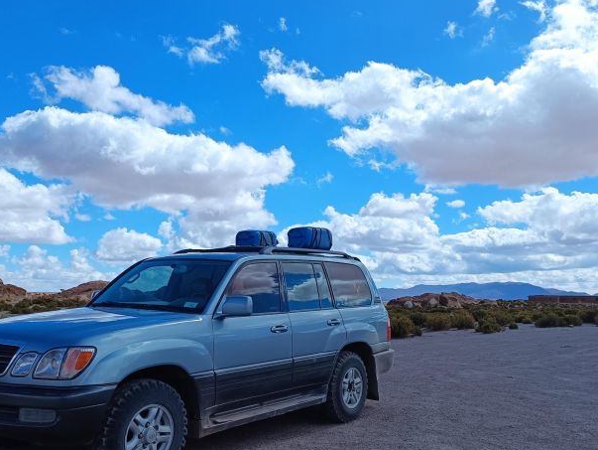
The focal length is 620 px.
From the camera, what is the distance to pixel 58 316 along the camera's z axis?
528cm

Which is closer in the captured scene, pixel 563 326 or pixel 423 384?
pixel 423 384

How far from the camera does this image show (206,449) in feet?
19.2

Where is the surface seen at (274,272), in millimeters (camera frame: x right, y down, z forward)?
(-255, 493, 6357)

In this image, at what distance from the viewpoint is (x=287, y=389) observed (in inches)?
242

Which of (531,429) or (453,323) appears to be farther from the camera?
(453,323)

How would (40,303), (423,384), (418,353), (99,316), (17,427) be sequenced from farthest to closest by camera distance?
1. (40,303)
2. (418,353)
3. (423,384)
4. (99,316)
5. (17,427)

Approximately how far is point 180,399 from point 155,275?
1662 mm

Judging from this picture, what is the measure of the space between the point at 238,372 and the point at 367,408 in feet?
9.68

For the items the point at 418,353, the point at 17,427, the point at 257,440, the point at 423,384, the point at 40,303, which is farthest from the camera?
the point at 40,303

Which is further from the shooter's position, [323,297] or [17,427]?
[323,297]

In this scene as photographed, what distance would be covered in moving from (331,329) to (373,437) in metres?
1.21

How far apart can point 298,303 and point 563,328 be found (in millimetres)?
23473

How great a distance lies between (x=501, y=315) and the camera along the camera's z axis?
105 ft

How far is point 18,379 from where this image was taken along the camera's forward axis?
4407 millimetres

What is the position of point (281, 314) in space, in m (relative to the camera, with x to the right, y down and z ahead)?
(-0.18, 0.90, 6.21)

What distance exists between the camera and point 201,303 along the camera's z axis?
18.2 feet

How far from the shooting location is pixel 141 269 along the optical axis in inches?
257

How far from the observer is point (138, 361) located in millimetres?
4683

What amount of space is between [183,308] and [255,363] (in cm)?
85

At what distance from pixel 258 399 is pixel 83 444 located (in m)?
1.82

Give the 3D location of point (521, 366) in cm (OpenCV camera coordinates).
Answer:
(457, 291, 1284)

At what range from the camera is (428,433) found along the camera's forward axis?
652 centimetres
